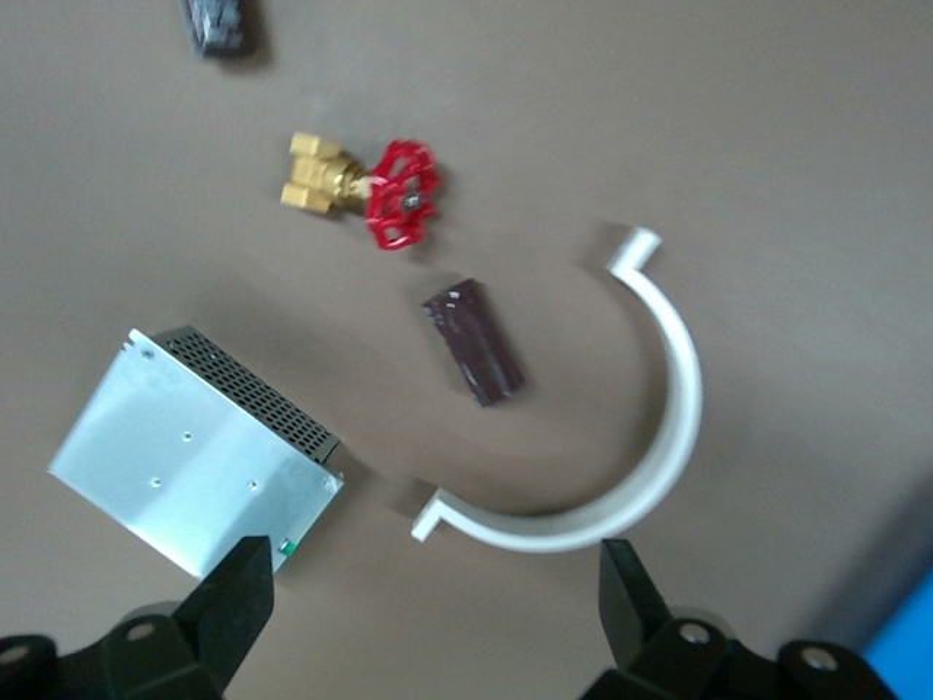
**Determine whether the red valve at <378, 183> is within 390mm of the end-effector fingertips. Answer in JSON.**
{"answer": true}

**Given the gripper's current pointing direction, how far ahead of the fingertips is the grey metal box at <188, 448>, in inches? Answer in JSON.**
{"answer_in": 4.9}

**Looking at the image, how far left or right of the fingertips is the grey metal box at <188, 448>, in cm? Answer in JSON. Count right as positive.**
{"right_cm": -13.5}

